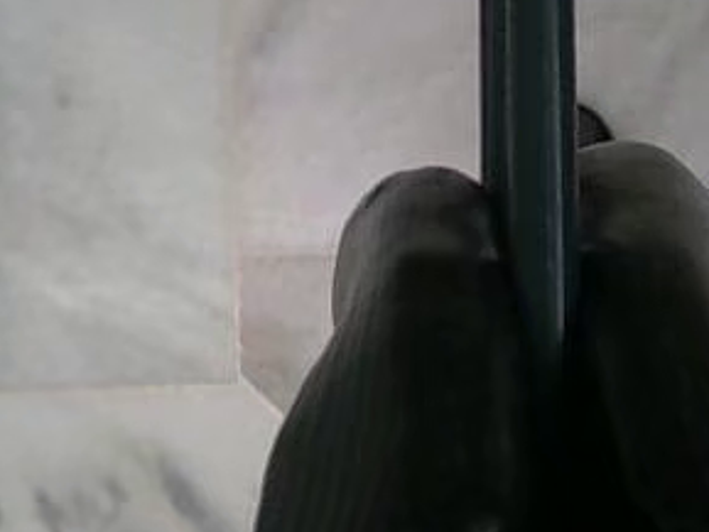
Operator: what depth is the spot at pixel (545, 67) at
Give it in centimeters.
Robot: About 7.6 centimeters.
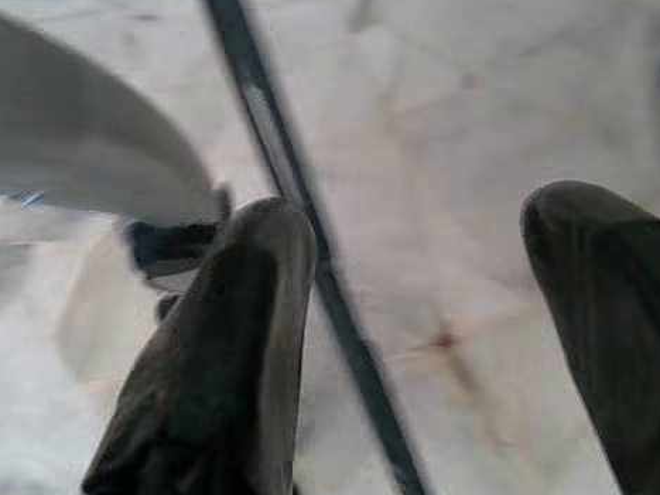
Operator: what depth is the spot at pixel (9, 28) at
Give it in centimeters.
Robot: About 29.9 centimeters.
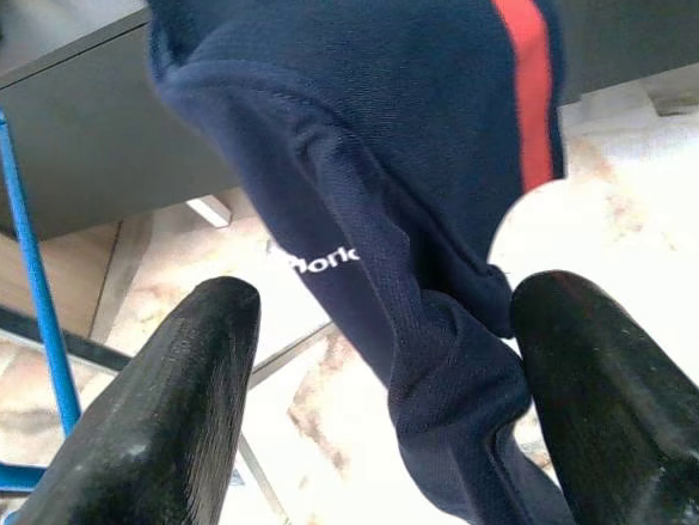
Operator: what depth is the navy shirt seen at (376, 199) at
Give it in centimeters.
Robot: About 9.9 centimeters.
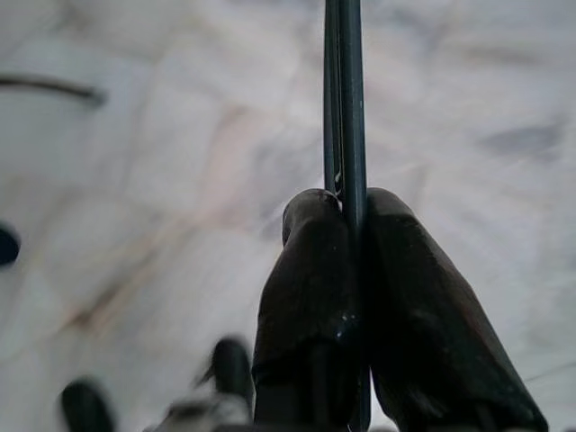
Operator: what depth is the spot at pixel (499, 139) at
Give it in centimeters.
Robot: About 82.6 centimeters.
